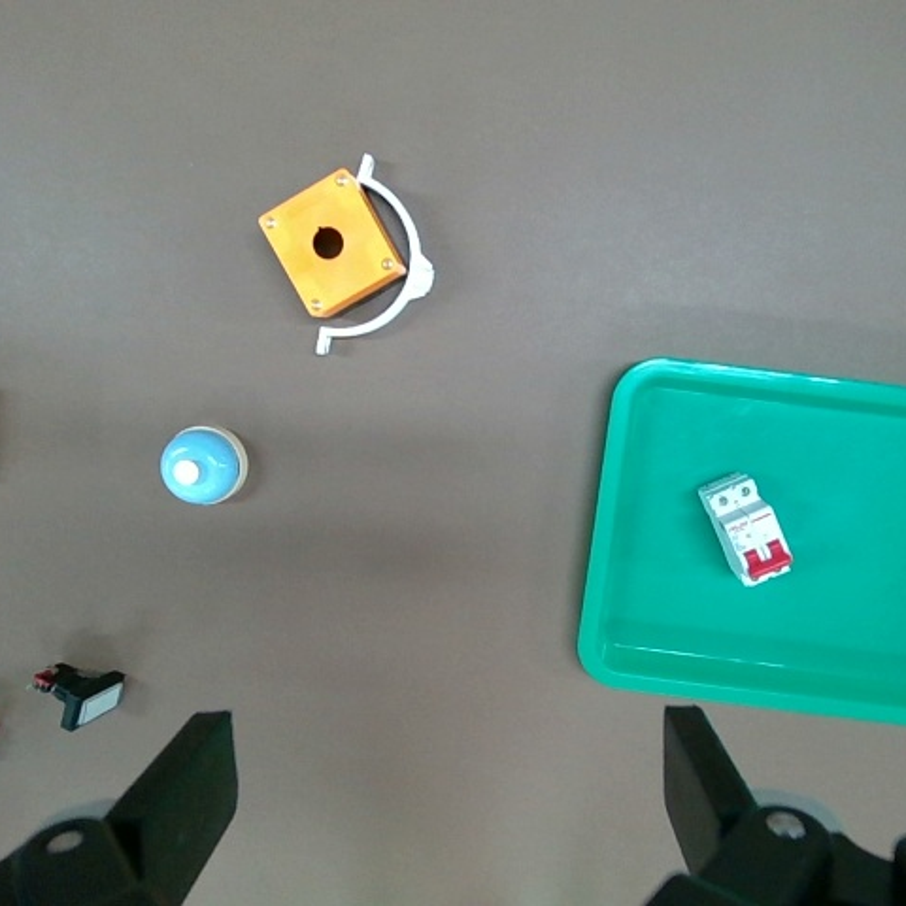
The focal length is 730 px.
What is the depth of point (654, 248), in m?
0.553
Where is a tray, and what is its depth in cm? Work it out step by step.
Position in the image: (905, 491)
Edges: (797, 709), (837, 379)
Size in the image = sqrt((837 - 797)**2 + (709 - 379)**2) = 332 px
Actual size ~ 26.1 cm
Distance from the camera = focal length * actual size / size in the image = 730 * 26.1 / 332 = 57.4 cm
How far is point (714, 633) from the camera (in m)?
0.597
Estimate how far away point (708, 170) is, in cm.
54.2
